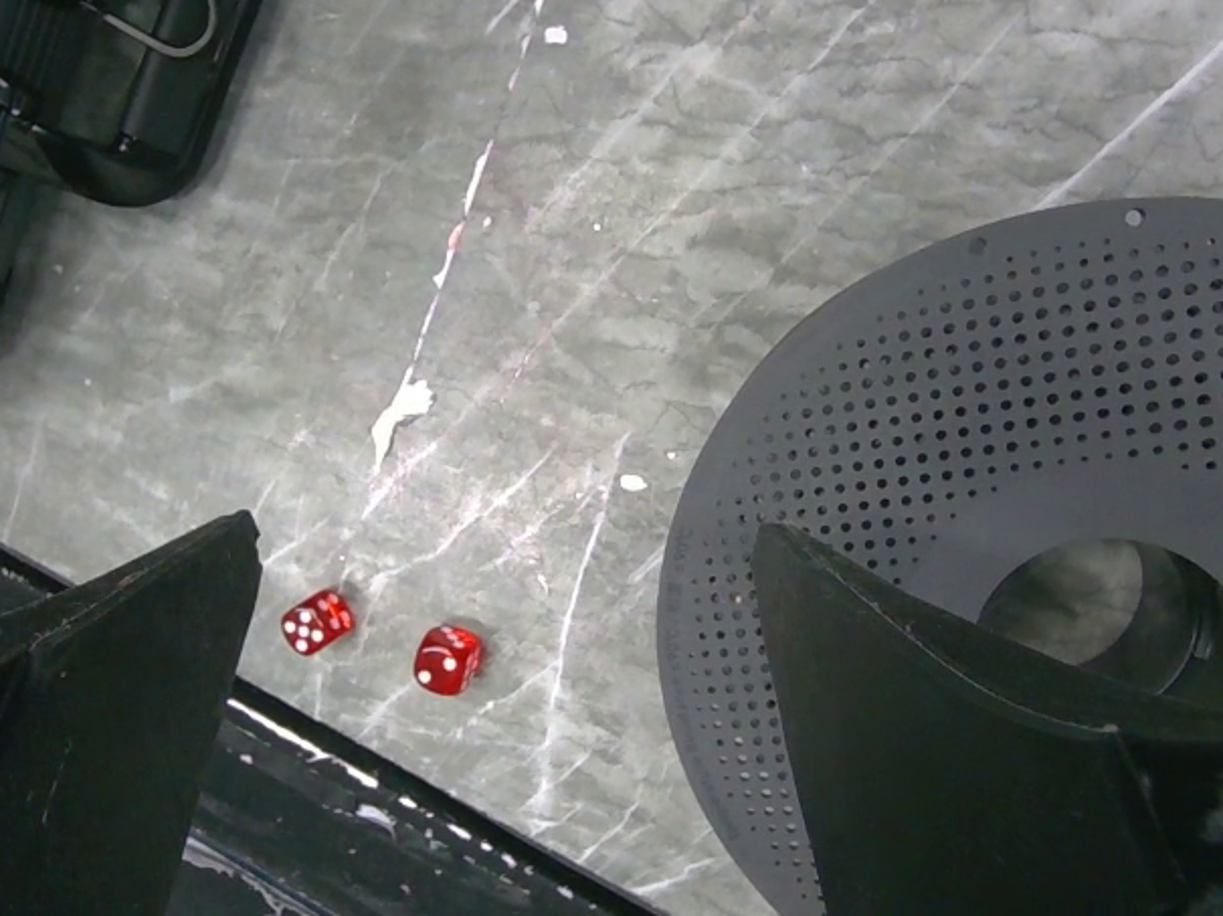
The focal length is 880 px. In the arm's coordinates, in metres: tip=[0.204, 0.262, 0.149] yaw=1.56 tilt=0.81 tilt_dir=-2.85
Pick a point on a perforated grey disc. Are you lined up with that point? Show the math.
Perforated grey disc: at (1094, 375)
Where the gripper would land, going straight down: (652, 442)
Error right in the image ≈ 0.108 m
Error up in the image ≈ 0.025 m
Image right, in the arm's axes = (cos(yaw), sin(yaw)) = (cos(1.56), sin(1.56)) = (0.011, 1.000)
Image up, in the arm's axes = (-sin(yaw), cos(yaw)) = (-1.000, 0.011)
Move = error right × image right + error up × image up = 0.108 × (0.011, 1.000) + 0.025 × (-1.000, 0.011) = (-0.024, 0.108) m
Target = tip + move = (0.204, 0.262) + (-0.024, 0.108) = (0.180, 0.370) m
Length of the move = √((-0.024)² + 0.108²) = 0.111 m
Lined up (within 0.02 m)? 0.111 ≥ 0.02, so no
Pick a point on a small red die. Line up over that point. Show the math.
Small red die: at (451, 652)
Where the gripper would land, going straight down: (652, 442)
Error right in the image ≈ -0.063 m
Error up in the image ≈ -0.071 m
Image right, in the arm's axes = (cos(yaw), sin(yaw)) = (cos(1.56), sin(1.56)) = (0.011, 1.000)
Image up, in the arm's axes = (-sin(yaw), cos(yaw)) = (-1.000, 0.011)
Move = error right × image right + error up × image up = -0.063 × (0.011, 1.000) + (-0.071) × (-1.000, 0.011) = (0.070, -0.064) m
Target = tip + move = (0.204, 0.262) + (0.070, -0.064) = (0.274, 0.198) m
Length of the move = √(0.070² + (-0.064)²) = 0.095 m
Lined up before the move (within 0.02 m)? 0.095 ≥ 0.02, so no
